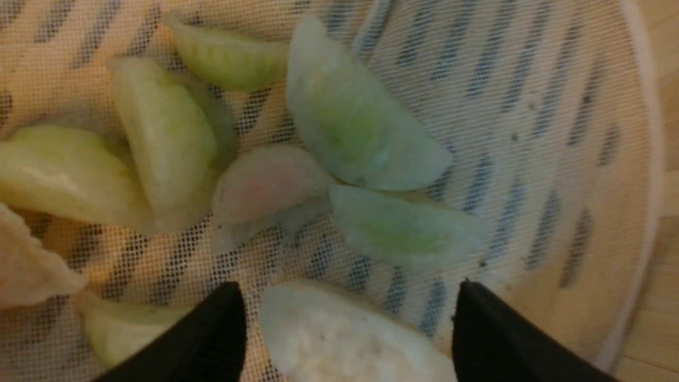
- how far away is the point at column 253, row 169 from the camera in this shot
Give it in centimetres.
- about 13.6 centimetres
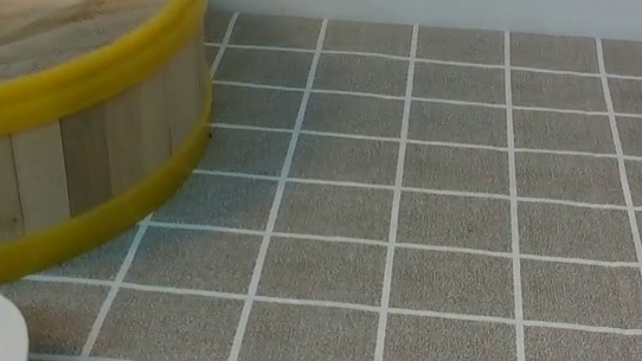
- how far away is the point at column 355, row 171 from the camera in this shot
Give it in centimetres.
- about 45.4 centimetres
